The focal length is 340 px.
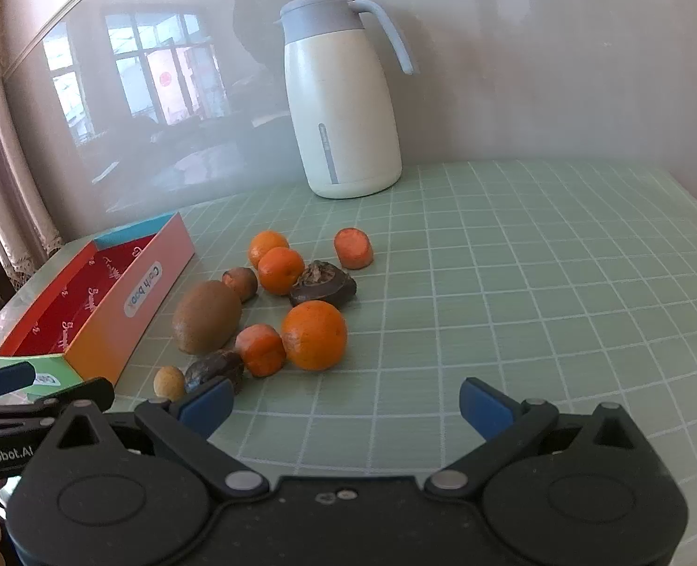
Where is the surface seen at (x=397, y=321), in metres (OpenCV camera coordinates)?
(0.033, 0.026, 0.234)

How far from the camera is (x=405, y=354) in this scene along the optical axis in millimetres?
209

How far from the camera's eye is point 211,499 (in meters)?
0.049

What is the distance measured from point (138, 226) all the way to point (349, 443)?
14.67 inches

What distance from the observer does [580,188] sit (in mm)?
341

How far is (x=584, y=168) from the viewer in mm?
386

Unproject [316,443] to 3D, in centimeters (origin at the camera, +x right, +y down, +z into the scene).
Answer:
(-1.7, 8.4, 16.9)

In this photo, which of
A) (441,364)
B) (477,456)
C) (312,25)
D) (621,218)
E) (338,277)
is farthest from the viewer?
(312,25)

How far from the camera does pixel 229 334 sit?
239 millimetres

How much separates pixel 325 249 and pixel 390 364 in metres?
0.157

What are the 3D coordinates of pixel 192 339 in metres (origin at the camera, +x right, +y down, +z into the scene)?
(-0.108, 0.038, 0.223)

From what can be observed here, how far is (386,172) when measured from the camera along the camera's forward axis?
40.6cm

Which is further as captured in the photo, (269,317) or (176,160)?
(176,160)

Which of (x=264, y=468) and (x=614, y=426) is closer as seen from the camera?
(x=614, y=426)

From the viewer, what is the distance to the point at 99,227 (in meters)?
0.652

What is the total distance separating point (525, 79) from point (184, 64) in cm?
52.2

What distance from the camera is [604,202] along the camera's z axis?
12.12 inches

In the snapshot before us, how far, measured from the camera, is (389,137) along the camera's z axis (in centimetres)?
38.9

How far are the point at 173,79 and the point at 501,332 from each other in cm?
59.6

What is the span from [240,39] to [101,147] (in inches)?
14.64

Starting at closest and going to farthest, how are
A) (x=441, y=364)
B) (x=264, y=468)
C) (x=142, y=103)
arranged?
(x=264, y=468)
(x=441, y=364)
(x=142, y=103)

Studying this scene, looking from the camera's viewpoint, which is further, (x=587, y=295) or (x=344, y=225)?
(x=344, y=225)

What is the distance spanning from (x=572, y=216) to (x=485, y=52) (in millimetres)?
268
